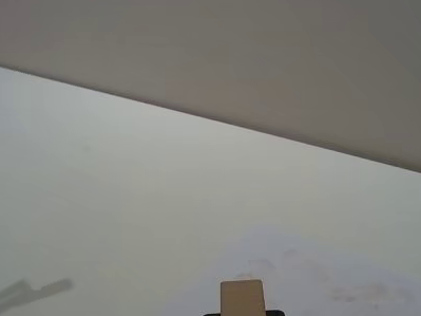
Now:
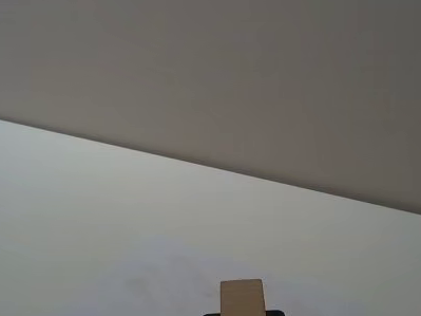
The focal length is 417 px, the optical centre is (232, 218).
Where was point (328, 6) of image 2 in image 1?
out of view
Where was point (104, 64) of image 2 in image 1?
[216, 30]
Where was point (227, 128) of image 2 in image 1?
[355, 105]
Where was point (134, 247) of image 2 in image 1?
[258, 237]
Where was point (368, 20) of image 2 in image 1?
out of view
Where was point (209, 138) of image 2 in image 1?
[331, 116]
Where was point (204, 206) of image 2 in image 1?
[330, 194]
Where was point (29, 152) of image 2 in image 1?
[129, 126]
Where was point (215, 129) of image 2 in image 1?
[340, 106]
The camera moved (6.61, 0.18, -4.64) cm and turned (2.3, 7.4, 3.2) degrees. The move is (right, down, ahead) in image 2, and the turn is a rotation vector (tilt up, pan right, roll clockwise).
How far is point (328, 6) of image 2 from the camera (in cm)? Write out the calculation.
Same point in image 1: out of view, so can't triangulate
Depth ≈ 36.1 cm
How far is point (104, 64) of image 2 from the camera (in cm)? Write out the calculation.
Same point in image 1: (216, 30)
Lens distortion: small
Corrected for the turn = (216, 30) rotated by (-2.3, -7.4, -3.2) degrees = (152, 50)
Shift in x = 152 - 104 = 48 px
Pixels from centre = 152 - 232 = -80 px
Depth = (focal length × move right - pixels from centre × move ahead) / shift = (417 × 6.61 - (-80) × (-4.64)) / 48 = (2756.37 - 371.2) / 48 = 2385.17 / 48 = 49.7 cm
